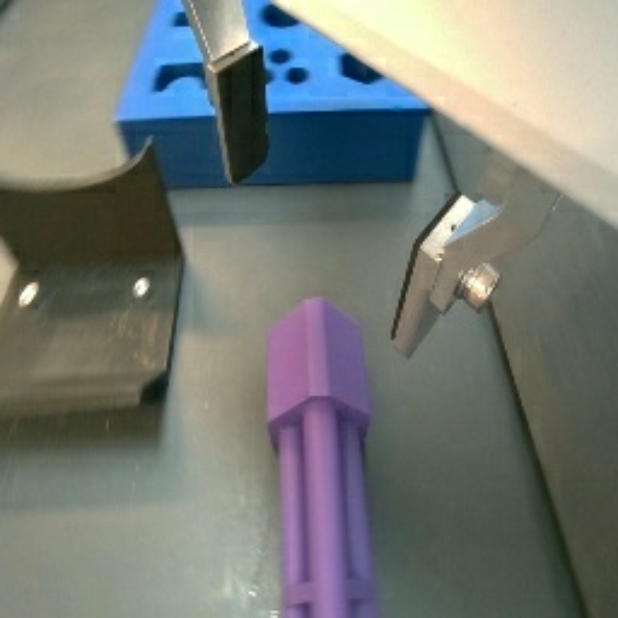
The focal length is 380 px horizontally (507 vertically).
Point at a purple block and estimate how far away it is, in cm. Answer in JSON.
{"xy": [319, 394], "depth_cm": 16.9}
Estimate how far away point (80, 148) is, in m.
0.339
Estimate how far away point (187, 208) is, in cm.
29.8
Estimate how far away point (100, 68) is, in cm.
40.2
